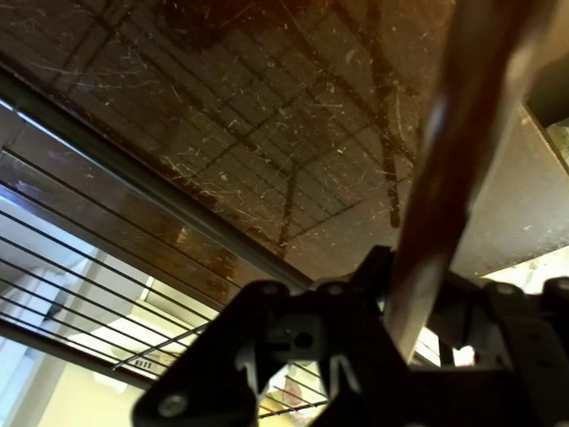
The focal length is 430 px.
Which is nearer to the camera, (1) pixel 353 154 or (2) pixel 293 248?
(1) pixel 353 154

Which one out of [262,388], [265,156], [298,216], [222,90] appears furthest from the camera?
[298,216]

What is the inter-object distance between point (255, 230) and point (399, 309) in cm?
39.5

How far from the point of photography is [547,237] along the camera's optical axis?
44.6cm

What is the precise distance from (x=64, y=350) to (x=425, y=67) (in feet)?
1.40

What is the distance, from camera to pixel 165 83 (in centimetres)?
37.1

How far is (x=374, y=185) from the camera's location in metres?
0.42

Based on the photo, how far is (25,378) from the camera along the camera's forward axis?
128.9 centimetres

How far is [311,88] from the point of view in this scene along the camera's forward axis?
13.84 inches

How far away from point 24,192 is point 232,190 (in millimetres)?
212

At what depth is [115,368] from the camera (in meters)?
0.47

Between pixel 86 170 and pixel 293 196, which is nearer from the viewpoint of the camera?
pixel 86 170

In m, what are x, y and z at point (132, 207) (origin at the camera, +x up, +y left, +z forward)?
(0.003, 0.091, 0.267)

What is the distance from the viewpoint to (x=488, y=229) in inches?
17.74

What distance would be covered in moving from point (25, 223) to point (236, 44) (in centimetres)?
19.6

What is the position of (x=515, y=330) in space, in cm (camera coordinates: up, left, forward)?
(-2.6, -5.2, 9.5)

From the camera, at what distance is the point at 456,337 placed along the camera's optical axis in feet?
0.34

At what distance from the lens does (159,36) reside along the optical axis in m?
0.34

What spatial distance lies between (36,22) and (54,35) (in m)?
0.01

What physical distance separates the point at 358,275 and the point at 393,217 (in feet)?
1.09

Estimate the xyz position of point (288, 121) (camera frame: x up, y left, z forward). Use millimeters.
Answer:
(80, -4, 381)

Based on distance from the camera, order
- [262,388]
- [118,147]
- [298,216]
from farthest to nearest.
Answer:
[298,216]
[118,147]
[262,388]

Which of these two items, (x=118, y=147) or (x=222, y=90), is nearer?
(x=118, y=147)
